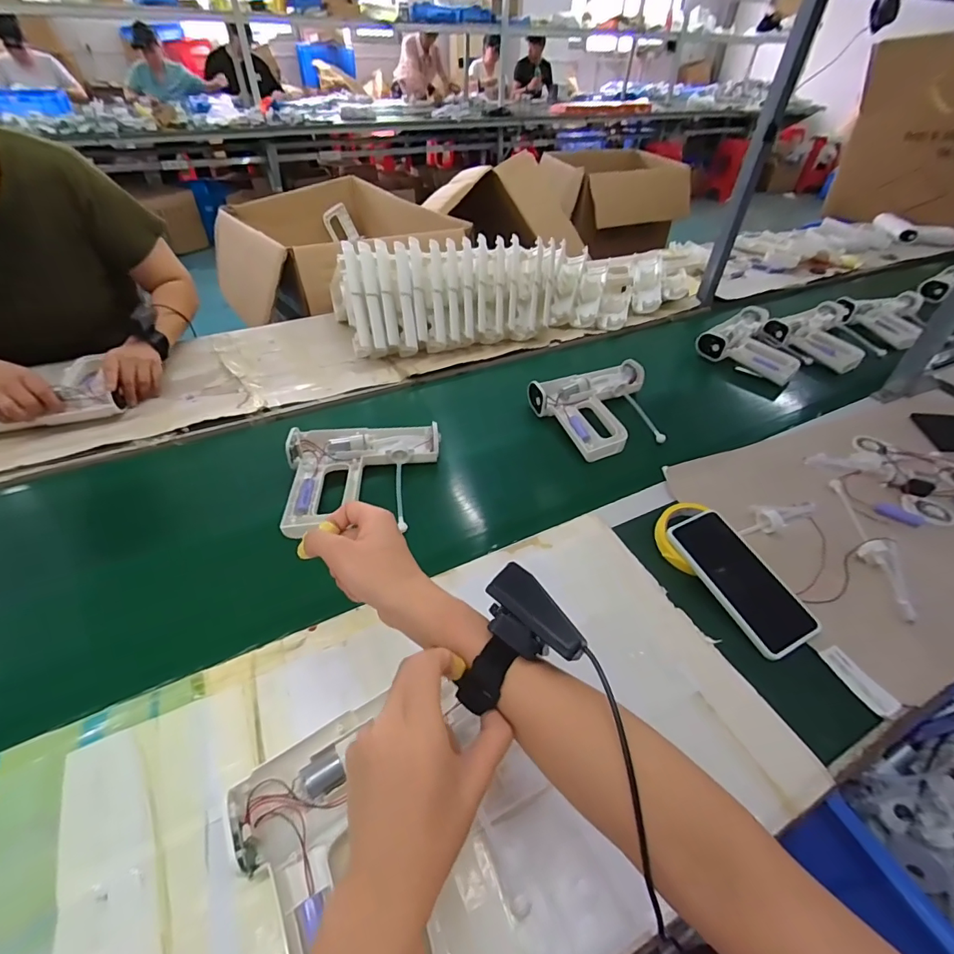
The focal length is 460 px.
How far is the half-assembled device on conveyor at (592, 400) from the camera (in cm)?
79.5
